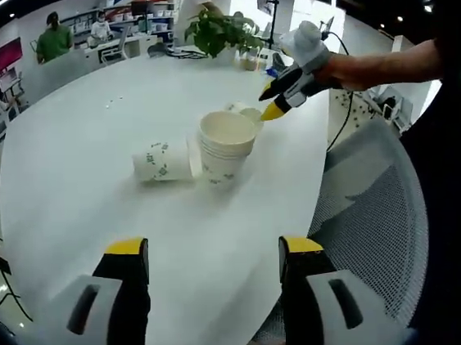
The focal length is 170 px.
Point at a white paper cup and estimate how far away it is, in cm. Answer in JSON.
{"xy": [164, 163], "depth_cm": 24.0}
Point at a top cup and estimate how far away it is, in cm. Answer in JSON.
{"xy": [228, 132], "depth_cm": 24.2}
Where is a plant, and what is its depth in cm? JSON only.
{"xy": [215, 32], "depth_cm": 62.4}
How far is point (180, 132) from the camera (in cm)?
37.0
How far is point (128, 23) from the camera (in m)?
3.234
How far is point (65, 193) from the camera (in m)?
0.228
